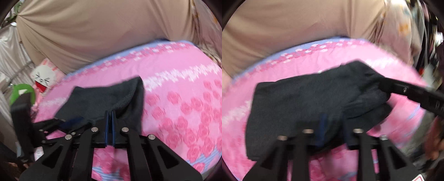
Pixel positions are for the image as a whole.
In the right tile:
- sensor-to-dark grey pants seen at (299, 103) distance: 6 inches
- the pink rose-patterned bedspread seen at (319, 61) depth value: 13 inches
- the spot at (334, 60) camera range: 13 inches
